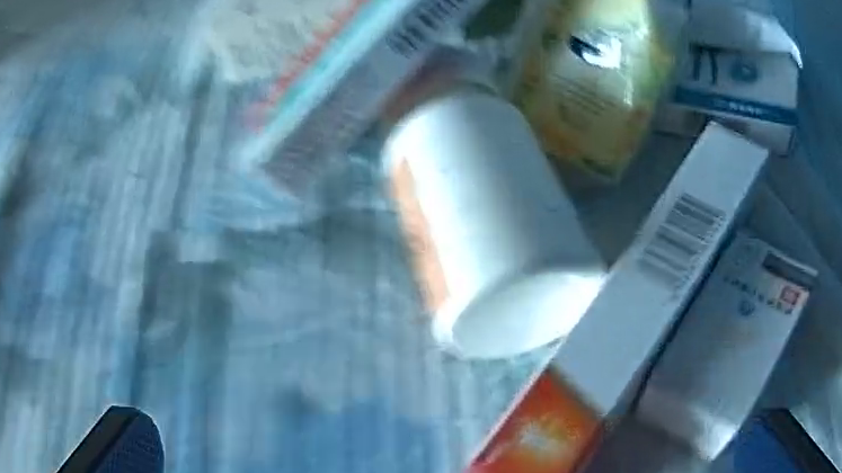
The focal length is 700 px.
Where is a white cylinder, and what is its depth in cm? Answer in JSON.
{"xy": [510, 273], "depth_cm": 18.2}
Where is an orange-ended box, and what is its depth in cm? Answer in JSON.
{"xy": [541, 445], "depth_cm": 16.4}
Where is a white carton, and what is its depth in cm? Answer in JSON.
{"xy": [723, 354], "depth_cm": 17.8}
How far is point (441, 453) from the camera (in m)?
0.206
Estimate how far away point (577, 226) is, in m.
0.193
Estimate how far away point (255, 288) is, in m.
0.248
